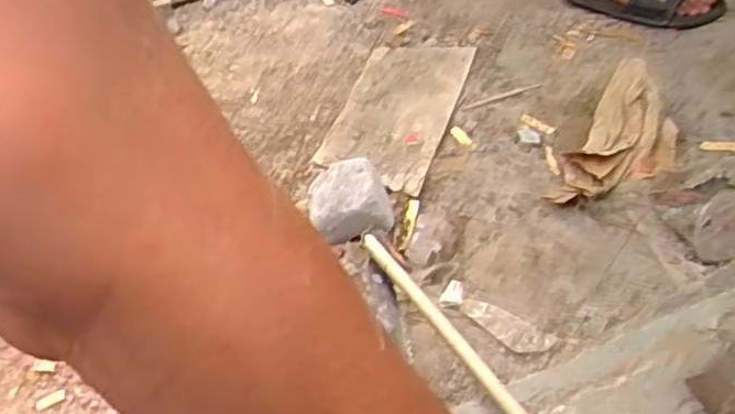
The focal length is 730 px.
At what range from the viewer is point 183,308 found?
0.10 meters

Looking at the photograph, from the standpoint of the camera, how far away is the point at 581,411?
0.65m

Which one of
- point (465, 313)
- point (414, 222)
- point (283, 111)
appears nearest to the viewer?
point (465, 313)

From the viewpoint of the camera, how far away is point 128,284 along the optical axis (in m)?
0.10

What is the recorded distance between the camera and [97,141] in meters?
0.10

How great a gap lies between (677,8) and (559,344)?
70.8cm

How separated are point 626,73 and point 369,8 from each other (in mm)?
511

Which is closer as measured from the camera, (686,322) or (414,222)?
(686,322)

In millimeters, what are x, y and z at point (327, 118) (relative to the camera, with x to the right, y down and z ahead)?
(-63, -139, 1149)

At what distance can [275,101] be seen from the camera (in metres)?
1.21

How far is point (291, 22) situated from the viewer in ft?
4.54

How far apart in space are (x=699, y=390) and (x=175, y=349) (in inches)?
25.78

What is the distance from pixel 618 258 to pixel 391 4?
2.358ft

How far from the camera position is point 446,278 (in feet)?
2.86

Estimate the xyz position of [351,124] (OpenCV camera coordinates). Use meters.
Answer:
(-0.024, -0.125, 1.114)

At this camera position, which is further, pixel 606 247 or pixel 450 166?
pixel 450 166

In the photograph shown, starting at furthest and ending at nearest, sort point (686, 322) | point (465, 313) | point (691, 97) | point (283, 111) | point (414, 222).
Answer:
point (283, 111)
point (691, 97)
point (414, 222)
point (465, 313)
point (686, 322)

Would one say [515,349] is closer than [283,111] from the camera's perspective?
Yes

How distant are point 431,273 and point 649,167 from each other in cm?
34.1

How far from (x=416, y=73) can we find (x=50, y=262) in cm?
113.0

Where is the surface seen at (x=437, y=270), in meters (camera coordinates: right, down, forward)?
(0.084, 0.076, 0.879)

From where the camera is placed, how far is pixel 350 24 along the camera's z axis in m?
1.34

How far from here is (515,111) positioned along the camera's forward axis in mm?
1091
